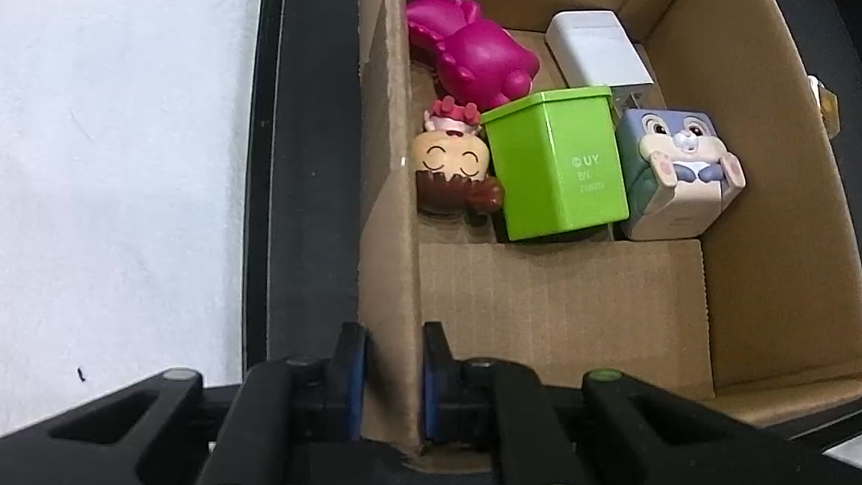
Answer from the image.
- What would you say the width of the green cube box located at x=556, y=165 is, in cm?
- My estimate is 4.7 centimetres.
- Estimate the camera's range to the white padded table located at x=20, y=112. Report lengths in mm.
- 243 millimetres.
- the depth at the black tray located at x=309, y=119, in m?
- Maybe 0.253 metres.
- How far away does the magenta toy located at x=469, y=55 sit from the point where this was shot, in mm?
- Close to 219 millimetres.
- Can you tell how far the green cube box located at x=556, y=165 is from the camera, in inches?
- The green cube box located at x=556, y=165 sits about 7.6 inches away.
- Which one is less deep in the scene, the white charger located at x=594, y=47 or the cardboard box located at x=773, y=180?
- The cardboard box sits closer.
